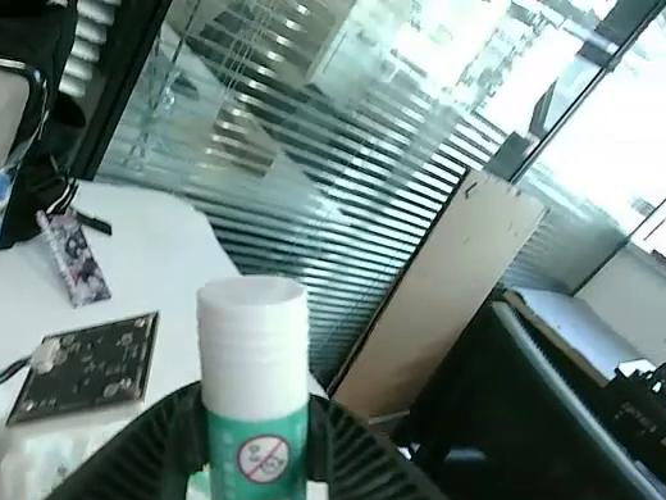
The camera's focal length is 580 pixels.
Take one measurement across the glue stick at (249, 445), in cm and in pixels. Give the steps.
Real size ≈ 2.0 cm
Endpoints: (209, 445), (305, 445)
Apparent size = 305 − 209 = 96 px
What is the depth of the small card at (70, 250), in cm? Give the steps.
Real size ≈ 10.1 cm
Endpoints: (55, 214), (93, 301)
Apparent size = √((93 − 55)² + (301 − 214)²) = 95 px
Distance from the camera = focal length × real size / apparent size = 580 × 10.1 / 95 = 61.7 cm
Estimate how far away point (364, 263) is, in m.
1.38
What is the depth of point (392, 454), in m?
0.11
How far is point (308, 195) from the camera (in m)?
1.13
